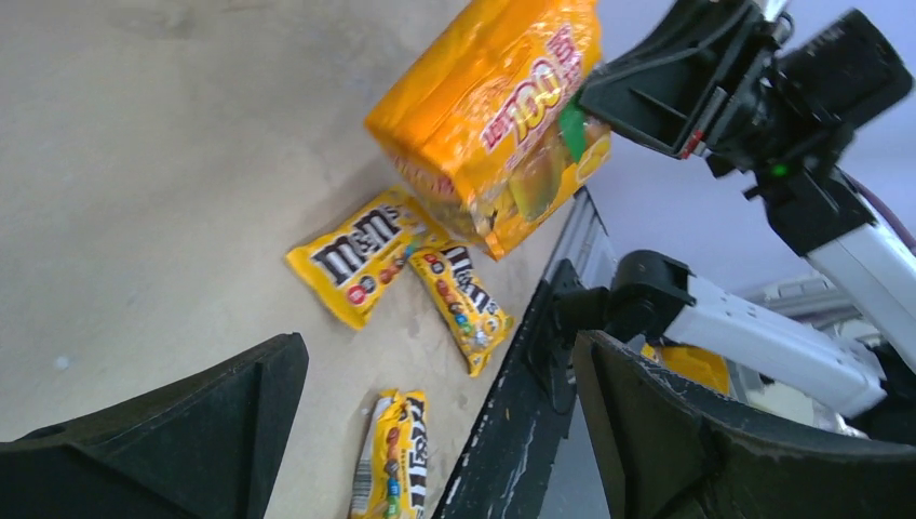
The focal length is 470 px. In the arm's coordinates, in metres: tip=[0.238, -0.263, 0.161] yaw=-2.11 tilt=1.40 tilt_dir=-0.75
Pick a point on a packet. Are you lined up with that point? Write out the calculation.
Packet: pixel (389, 481)
Spot straight below the gripper: (215, 398)
Gap right in the image ≈ 0.103 m
Gap up in the image ≈ -0.036 m
Image right, in the arm's axes = (cos(yaw), sin(yaw)) = (cos(-2.11), sin(-2.11)) = (-0.513, -0.858)
Image up, in the arm's axes = (-sin(yaw), cos(yaw)) = (0.858, -0.513)
Move = gap right × image right + gap up × image up = 0.103 × (-0.513, -0.858) + (-0.036) × (0.858, -0.513) = (-0.084, -0.070) m
New position = tip + move = (0.238, -0.263) + (-0.084, -0.070) = (0.154, -0.333) m
Length of the move = √((-0.084)² + (-0.070)²) = 0.109 m
Lined up (within 0.02 m)? 0.109 ≥ 0.02, so no
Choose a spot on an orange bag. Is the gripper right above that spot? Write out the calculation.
Orange bag: pixel (494, 146)
Spot straight below the gripper: (215, 398)
Gap right in the image ≈ 0.045 m
Gap up in the image ≈ 0.116 m
Image right, in the arm's axes = (cos(yaw), sin(yaw)) = (cos(-2.11), sin(-2.11)) = (-0.513, -0.858)
Image up, in the arm's axes = (-sin(yaw), cos(yaw)) = (0.858, -0.513)
Move = gap right × image right + gap up × image up = 0.045 × (-0.513, -0.858) + 0.116 × (0.858, -0.513) = (0.076, -0.098) m
New position = tip + move = (0.238, -0.263) + (0.076, -0.098) = (0.314, -0.361) m
Length of the move = √(0.076² + (-0.098)²) = 0.124 m
Lined up (within 0.02 m)? 0.124 ≥ 0.02, so no
